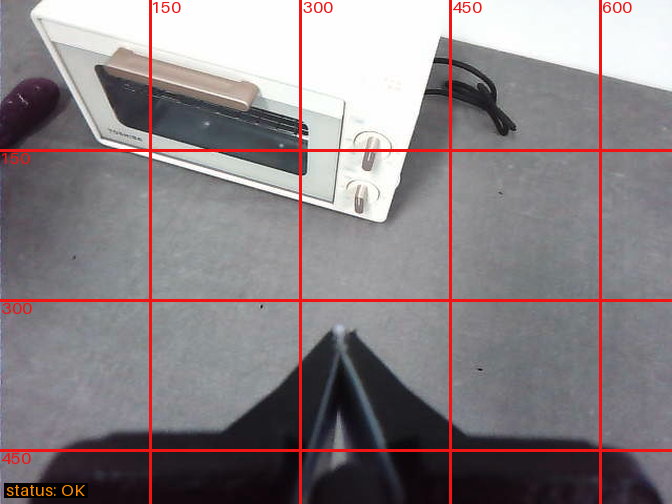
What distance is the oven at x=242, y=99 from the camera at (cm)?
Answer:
41.5 centimeters.
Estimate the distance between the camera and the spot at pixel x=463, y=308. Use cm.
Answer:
55.2 centimeters.
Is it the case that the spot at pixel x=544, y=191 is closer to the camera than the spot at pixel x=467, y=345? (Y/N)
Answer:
N.
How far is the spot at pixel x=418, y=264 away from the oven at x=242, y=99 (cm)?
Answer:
28.3 centimeters.
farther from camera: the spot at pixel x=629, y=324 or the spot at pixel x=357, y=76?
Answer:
The spot at pixel x=629, y=324.
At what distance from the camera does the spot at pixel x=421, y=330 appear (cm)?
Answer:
53.4 centimeters.
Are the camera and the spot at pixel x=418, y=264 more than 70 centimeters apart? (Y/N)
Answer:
N.
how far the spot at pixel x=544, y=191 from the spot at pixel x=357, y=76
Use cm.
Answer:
35.1 centimeters.
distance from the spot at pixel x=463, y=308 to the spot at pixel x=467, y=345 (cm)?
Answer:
4.5 centimeters.
